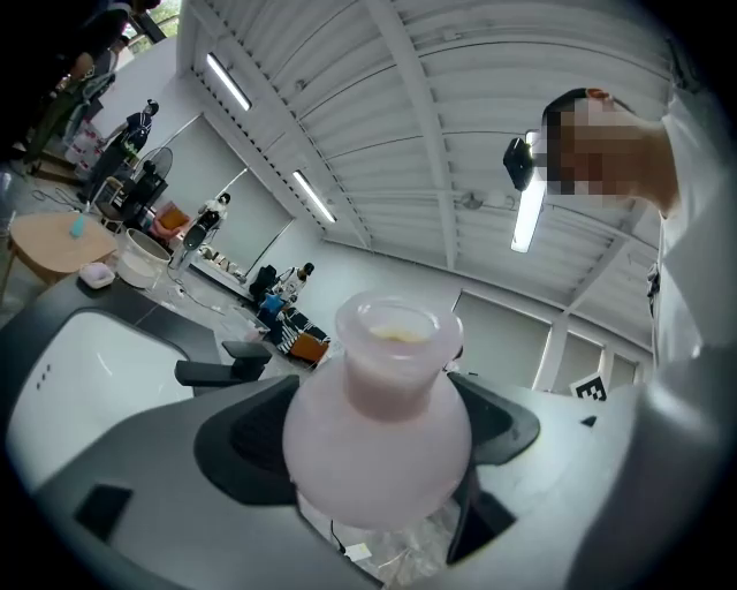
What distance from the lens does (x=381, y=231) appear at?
3.288 meters

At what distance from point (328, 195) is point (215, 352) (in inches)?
135.68

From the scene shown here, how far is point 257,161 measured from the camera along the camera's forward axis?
2.864 m

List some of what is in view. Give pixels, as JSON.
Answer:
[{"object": "bottle", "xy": [380, 432]}]

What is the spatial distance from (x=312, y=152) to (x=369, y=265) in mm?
2394

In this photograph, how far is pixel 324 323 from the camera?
3.443 m

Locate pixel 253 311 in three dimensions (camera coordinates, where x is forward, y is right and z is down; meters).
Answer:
(3.468, -2.680, 0.428)

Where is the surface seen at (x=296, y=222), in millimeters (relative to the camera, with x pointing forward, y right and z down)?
(4155, -1990, -1831)

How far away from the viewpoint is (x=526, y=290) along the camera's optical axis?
6.837ft

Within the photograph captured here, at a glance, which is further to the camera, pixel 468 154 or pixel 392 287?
pixel 392 287

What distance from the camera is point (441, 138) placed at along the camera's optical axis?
1.228 m

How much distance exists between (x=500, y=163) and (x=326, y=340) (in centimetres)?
353.1

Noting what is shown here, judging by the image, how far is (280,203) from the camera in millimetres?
3711

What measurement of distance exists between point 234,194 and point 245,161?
2.451 ft

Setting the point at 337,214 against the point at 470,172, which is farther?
the point at 337,214

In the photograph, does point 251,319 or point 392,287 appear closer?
point 251,319

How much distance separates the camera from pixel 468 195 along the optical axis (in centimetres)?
134.1

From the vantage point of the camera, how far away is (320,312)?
362.1 centimetres
